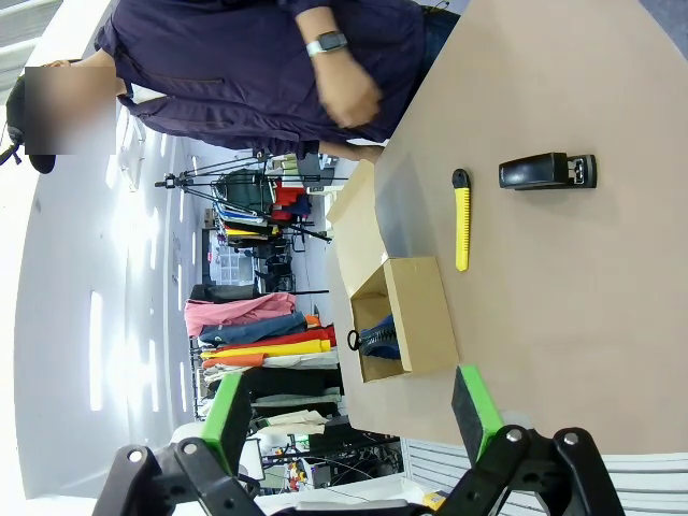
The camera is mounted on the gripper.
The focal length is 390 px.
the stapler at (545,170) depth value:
0.3 metres.
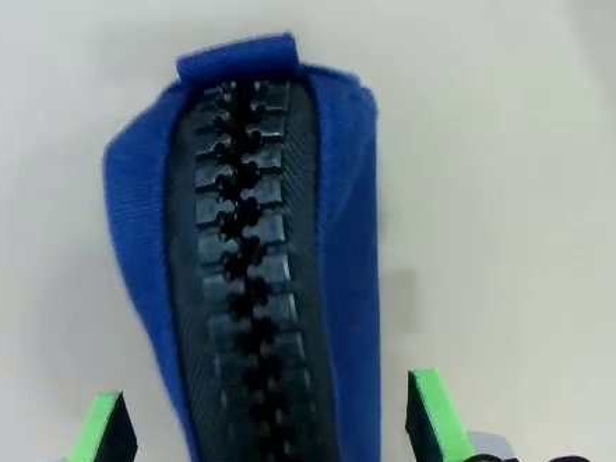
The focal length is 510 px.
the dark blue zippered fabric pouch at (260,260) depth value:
0.1 metres.
